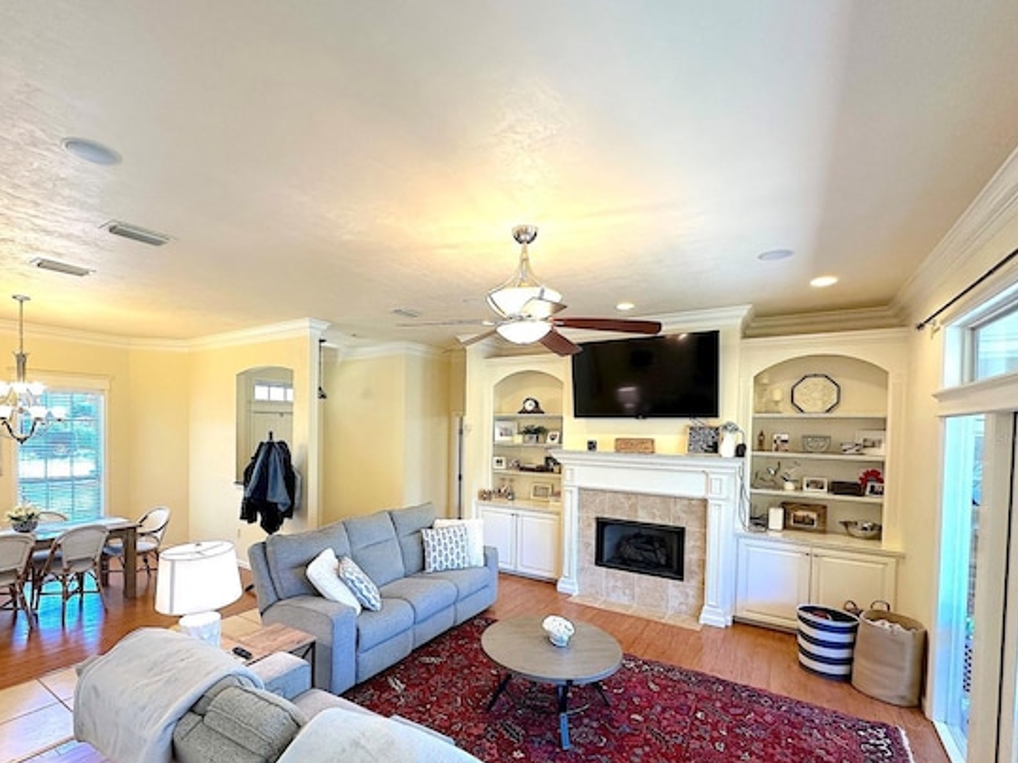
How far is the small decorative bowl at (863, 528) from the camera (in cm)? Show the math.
Opposite edges: (841, 526), (882, 529)
Actual span ≈ 35.0 cm
Apparent span = sqrt((882 - 841)^2 + (529 - 526)^2) = 41 px
Focal length ≈ 510 px
Distance from the camera = focal length * actual span / apparent span = 510 * 35.0 / 41 = 435.4 cm
